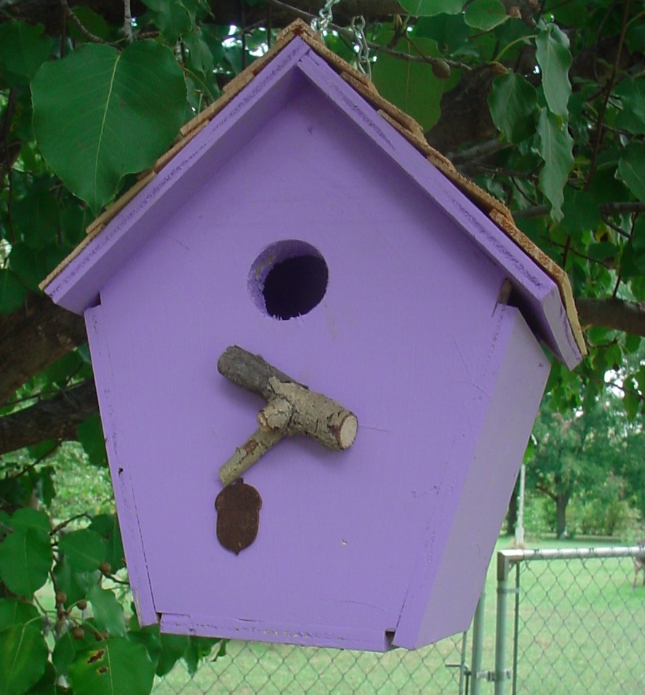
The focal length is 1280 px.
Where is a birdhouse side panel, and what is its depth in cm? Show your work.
Location: (481, 491)
Edges: (428, 643), (527, 326)
Apparent span = √((527 - 428)² + (643 - 326)²) = 332 px
True span ≈ 13.5 cm
Distance = focal length × true span / apparent span = 1280 × 13.5 / 332 = 52.0 cm
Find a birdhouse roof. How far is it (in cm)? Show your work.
Location: (498, 246)
Edges: (118, 198), (563, 272)
Apparent span = √((563 - 118)² + (272 - 198)²) = 451 px
True span ≈ 17.9 cm
Distance = focal length × true span / apparent span = 1280 × 17.9 / 451 = 50.8 cm
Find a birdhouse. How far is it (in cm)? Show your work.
Location: (313, 366)
Edges: (299, 22), (326, 645)
Apparent span = √((326 - 299)² + (645 - 22)²) = 624 px
True span ≈ 24.7 cm
Distance = focal length × true span / apparent span = 1280 × 24.7 / 624 = 50.7 cm
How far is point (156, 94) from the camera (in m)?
0.511
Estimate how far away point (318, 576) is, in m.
0.495
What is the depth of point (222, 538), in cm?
50.8
